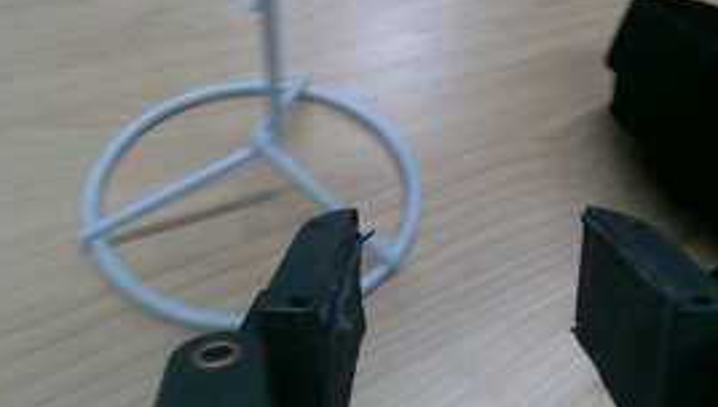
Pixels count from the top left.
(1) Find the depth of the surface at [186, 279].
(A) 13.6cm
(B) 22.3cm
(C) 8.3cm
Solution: B
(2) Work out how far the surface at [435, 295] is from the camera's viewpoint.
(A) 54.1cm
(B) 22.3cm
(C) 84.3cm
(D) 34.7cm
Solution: B
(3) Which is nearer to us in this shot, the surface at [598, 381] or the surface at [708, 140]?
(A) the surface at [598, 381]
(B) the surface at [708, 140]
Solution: A
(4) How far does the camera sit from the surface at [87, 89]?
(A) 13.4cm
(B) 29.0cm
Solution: B
